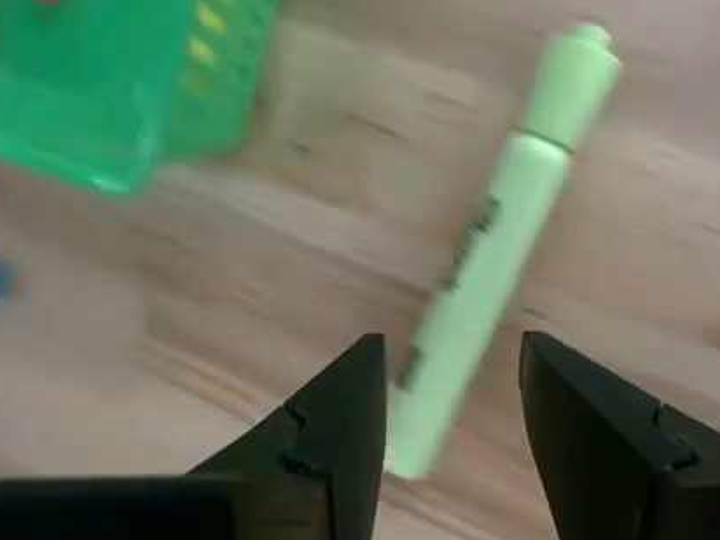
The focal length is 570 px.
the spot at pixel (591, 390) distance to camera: 0.076 metres
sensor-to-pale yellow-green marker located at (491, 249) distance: 0.138 metres
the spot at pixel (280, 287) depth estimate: 0.174 metres
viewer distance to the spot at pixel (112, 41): 0.180 metres
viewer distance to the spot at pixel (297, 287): 0.172 metres
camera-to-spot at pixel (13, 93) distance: 0.173 metres
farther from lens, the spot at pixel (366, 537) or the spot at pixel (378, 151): the spot at pixel (378, 151)
